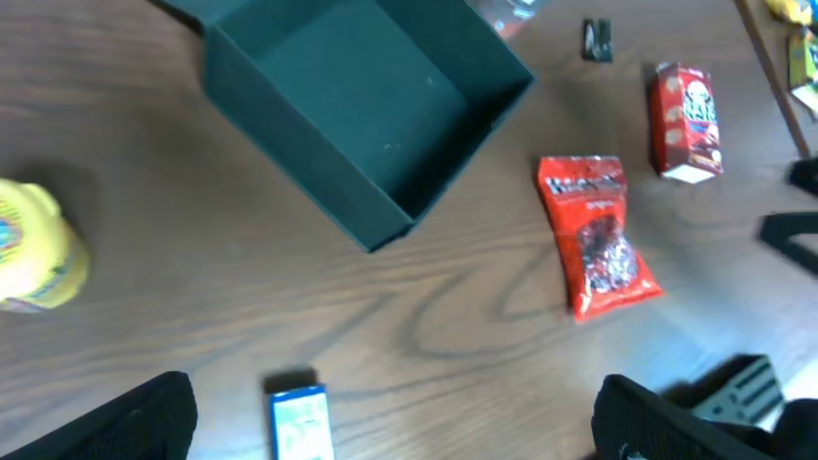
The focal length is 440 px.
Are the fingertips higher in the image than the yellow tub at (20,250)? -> No.
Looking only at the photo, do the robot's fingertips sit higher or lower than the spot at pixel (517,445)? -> The robot's fingertips are higher in the photo.
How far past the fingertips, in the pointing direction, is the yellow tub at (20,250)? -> Close to 10.1 centimetres.
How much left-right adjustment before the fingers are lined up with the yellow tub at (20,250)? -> 16.5 centimetres to the left or so.
